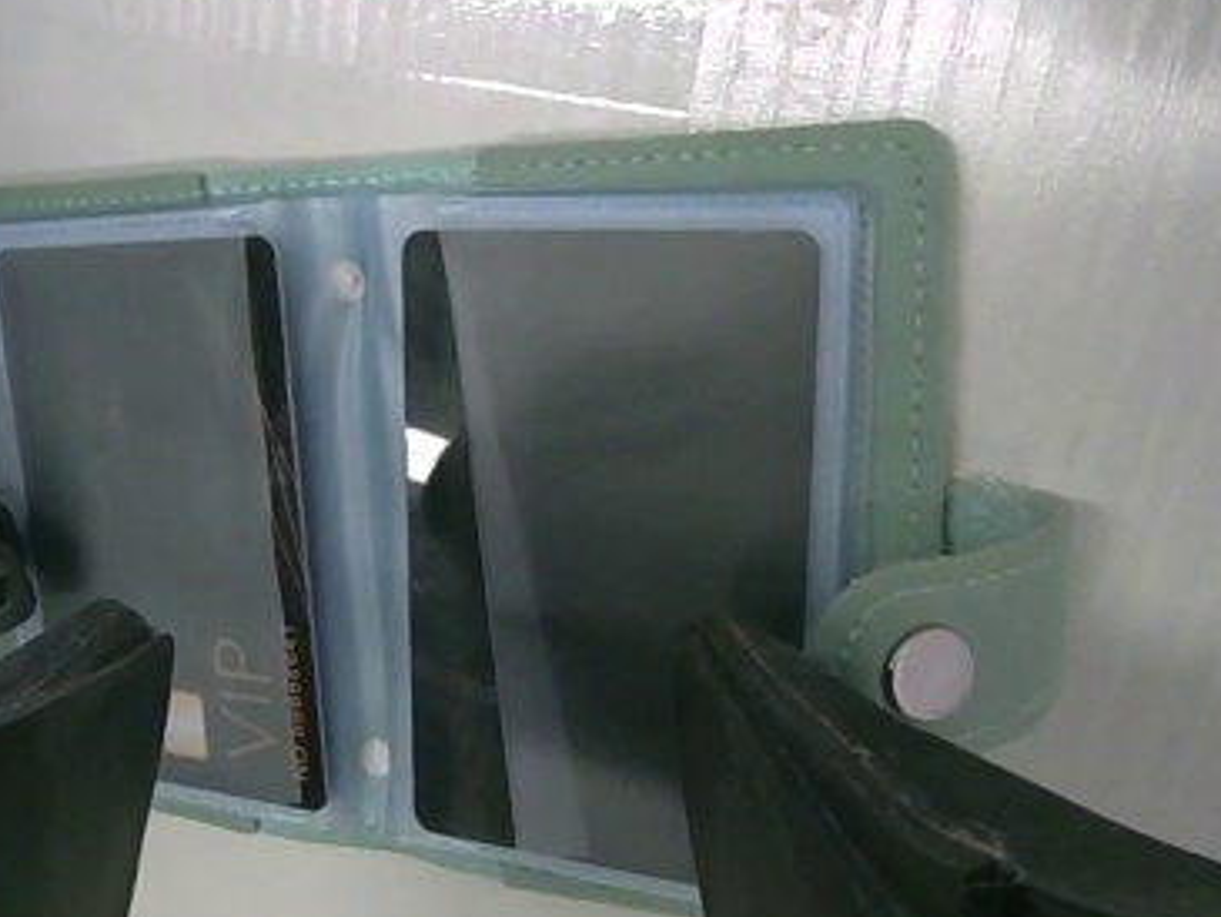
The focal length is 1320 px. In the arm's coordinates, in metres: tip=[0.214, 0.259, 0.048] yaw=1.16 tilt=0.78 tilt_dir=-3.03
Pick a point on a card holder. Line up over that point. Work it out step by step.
Card holder: pixel (419, 433)
Spot straight below the gripper: (526, 567)
Error right in the picture ≈ -0.016 m
Error up in the picture ≈ 0.017 m
Picture right, in the arm's axes = (cos(yaw), sin(yaw)) = (cos(1.16), sin(1.16)) = (0.399, 0.917)
Picture up, in the arm's axes = (-sin(yaw), cos(yaw)) = (-0.917, 0.399)
Move = error right × picture right + error up × picture up = -0.016 × (0.399, 0.917) + 0.017 × (-0.917, 0.399) = (-0.022, -0.008) m
Target = tip + move = (0.214, 0.259) + (-0.022, -0.008) = (0.192, 0.251) m
Length of the move = √((-0.022)² + (-0.008)²) = 0.023 m
Lined up before the move (within 0.02 m)? 0.023 ≥ 0.02, so no
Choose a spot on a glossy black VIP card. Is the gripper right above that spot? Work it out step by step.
Glossy black VIP card: pixel (145, 343)
Spot straight below the gripper: (526, 567)
Error right in the picture ≈ -0.062 m
Error up in the picture ≈ 0.027 m
Picture right, in the arm's axes = (cos(yaw), sin(yaw)) = (cos(1.16), sin(1.16)) = (0.399, 0.917)
Picture up, in the arm's axes = (-sin(yaw), cos(yaw)) = (-0.917, 0.399)
Move = error right × picture right + error up × picture up = -0.062 × (0.399, 0.917) + 0.027 × (-0.917, 0.399) = (-0.049, -0.046) m
Target = tip + move = (0.214, 0.259) + (-0.049, -0.046) = (0.165, 0.213) m
Length of the move = √((-0.049)² + (-0.046)²) = 0.067 m
Lined up (within 0.02 m)? 0.067 ≥ 0.02, so no
